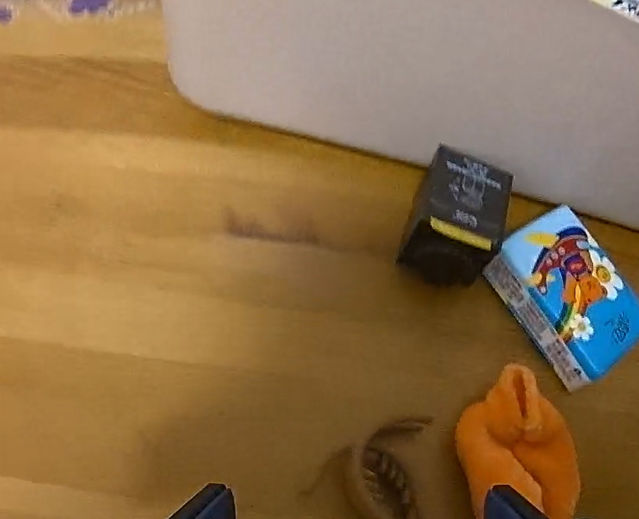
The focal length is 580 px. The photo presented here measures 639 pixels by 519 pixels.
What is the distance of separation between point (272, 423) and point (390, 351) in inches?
2.05

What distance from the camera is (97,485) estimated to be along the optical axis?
17.2 cm

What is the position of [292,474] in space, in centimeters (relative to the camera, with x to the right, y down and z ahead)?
(-1.0, 7.1, 18.5)

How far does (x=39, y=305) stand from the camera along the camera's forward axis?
0.653 ft

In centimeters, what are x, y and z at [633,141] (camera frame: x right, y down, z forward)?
(11.9, -5.0, 19.8)

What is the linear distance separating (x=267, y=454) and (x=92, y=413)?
0.205 feet

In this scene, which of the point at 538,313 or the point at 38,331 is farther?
the point at 538,313

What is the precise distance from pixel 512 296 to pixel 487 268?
1.5 cm

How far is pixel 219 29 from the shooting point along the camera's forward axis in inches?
7.77

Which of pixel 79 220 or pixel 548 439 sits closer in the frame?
pixel 548 439

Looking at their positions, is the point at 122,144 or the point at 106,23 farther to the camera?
the point at 106,23

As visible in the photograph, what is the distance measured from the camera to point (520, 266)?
214mm

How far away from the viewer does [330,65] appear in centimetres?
20.2

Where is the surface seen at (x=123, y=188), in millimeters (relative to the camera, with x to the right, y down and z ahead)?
(-80, -31, 229)

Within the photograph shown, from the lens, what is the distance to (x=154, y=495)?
0.174 metres

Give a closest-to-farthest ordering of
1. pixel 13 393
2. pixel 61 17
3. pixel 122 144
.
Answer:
1. pixel 13 393
2. pixel 122 144
3. pixel 61 17

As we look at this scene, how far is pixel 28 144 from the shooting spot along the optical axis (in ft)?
0.764

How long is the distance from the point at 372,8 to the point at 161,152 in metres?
0.111

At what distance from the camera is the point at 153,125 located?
247 millimetres

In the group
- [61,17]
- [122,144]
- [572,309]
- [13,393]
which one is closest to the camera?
[13,393]

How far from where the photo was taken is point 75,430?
180 mm

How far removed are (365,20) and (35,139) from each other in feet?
0.497

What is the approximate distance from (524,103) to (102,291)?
0.167 meters
